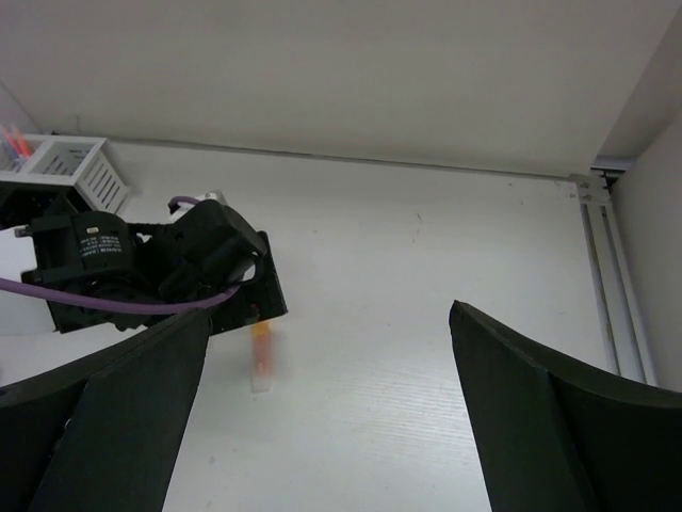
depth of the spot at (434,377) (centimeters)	54
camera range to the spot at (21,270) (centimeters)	28
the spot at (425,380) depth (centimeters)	54
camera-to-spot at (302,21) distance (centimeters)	62
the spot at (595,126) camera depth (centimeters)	66
